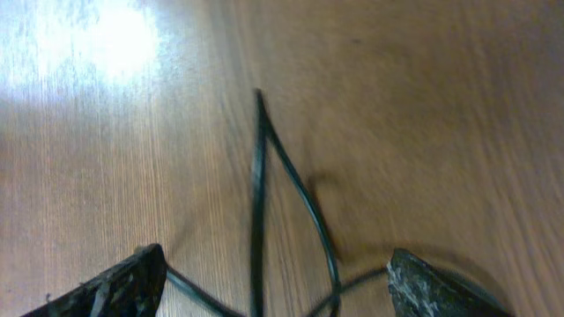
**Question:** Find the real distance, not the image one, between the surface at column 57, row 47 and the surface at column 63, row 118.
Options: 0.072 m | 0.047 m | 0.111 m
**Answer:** 0.072 m

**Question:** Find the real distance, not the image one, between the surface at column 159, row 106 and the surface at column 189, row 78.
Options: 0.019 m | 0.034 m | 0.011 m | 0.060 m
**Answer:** 0.034 m

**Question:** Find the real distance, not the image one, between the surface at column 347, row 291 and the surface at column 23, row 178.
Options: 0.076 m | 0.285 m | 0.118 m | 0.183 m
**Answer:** 0.285 m

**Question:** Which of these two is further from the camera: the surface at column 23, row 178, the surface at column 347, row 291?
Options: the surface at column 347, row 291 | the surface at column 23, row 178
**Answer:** the surface at column 23, row 178

